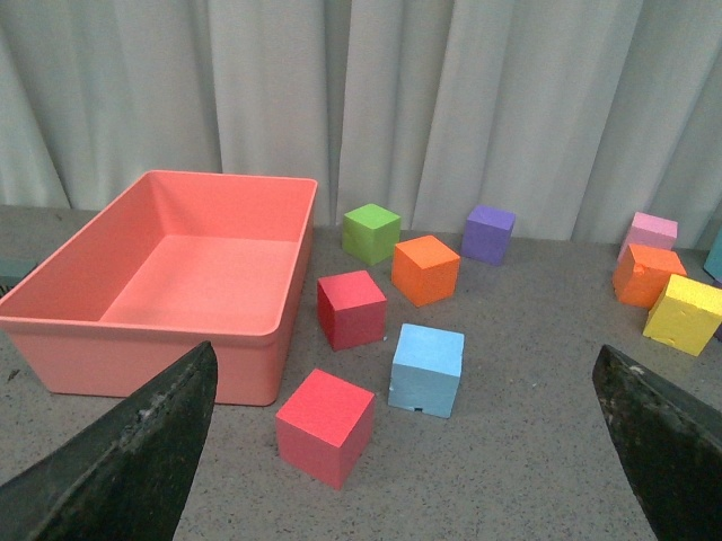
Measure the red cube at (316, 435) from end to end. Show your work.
Real size ≈ 8.0 cm
Edge pixels: (299, 467), (348, 382)
Size in the image = √((348 − 299)² + (467 − 382)²) = 98 px
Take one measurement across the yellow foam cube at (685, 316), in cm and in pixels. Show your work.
Real size ≈ 8.0 cm
Edge pixels: (673, 346), (699, 283)
Size in the image = √((699 − 673)² + (346 − 283)²) = 68 px
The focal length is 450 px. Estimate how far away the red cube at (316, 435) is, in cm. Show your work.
Depth = focal length × real size / size in the image = 450 × 8.0 / 98 = 36.7 cm
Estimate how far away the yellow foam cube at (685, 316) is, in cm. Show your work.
Depth = focal length × real size / size in the image = 450 × 8.0 / 68 = 52.9 cm
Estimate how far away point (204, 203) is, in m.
0.67
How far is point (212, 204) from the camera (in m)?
0.67
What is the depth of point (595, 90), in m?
0.61
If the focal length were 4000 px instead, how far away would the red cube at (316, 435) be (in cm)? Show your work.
Depth = focal length × real size / size in the image = 4000 × 8.0 / 98 = 326.5 cm
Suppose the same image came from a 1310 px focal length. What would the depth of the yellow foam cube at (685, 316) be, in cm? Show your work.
Depth = focal length × real size / size in the image = 1310 × 8.0 / 68 = 154.1 cm
